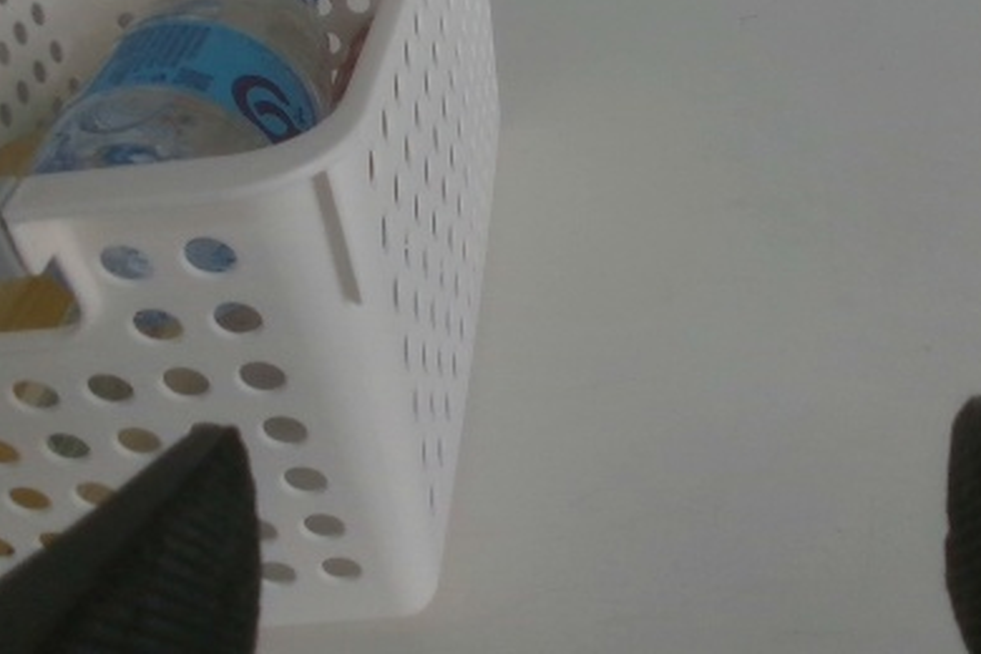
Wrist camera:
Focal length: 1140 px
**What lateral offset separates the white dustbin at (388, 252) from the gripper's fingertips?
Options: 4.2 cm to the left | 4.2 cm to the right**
4.2 cm to the left

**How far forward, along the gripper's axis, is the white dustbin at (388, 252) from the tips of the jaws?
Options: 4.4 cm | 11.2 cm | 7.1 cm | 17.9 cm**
11.2 cm

